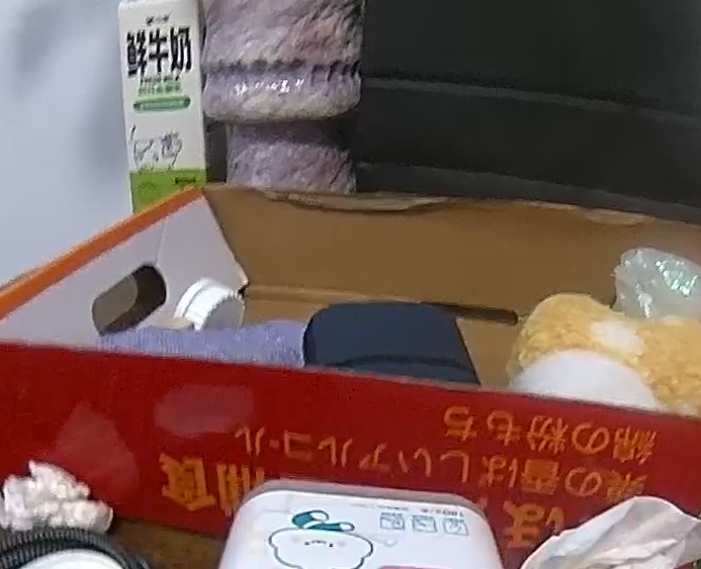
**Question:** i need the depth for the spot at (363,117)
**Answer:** 0.547 meters

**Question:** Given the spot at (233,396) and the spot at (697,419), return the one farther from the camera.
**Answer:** the spot at (233,396)

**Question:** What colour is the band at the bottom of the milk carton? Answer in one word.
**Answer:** Green

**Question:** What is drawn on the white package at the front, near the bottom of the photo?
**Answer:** A cloud-like cartoon character

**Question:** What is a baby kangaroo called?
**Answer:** A joey

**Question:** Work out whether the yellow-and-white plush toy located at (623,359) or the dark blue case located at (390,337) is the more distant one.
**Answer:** the dark blue case

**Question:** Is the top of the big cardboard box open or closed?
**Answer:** It is open

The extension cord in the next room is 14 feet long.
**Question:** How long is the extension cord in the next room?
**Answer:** The extension cord is 14 feet long.

